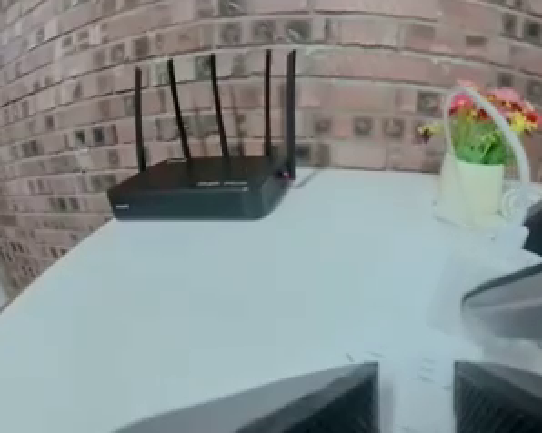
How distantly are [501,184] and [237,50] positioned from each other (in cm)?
53.9

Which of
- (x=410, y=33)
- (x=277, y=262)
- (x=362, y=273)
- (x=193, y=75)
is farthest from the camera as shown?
(x=193, y=75)

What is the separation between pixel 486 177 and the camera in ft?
0.94

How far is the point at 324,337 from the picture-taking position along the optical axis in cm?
18.8

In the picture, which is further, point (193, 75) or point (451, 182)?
point (193, 75)

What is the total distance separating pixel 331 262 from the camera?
0.888ft

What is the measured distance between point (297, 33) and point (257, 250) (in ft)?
1.36

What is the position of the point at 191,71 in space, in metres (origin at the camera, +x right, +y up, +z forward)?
(-0.180, 0.293, 0.580)

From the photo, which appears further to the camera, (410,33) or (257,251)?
(410,33)

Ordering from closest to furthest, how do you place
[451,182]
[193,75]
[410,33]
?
[451,182] → [410,33] → [193,75]

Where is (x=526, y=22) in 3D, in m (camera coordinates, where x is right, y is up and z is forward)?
(0.428, 0.398, 0.302)

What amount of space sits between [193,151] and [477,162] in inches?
22.73

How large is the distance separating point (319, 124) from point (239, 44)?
22.5cm

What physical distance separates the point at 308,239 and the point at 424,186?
0.27 meters

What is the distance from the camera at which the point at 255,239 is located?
0.34 meters

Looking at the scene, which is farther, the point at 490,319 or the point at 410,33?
the point at 410,33

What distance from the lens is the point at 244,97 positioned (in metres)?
0.57

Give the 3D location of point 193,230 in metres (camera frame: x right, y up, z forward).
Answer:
(-0.100, -0.017, 0.380)

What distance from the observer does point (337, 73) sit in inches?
19.13

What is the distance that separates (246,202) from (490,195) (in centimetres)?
33.4

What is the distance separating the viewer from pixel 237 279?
271 millimetres

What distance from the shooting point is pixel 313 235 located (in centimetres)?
32.6

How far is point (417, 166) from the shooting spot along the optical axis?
500 mm
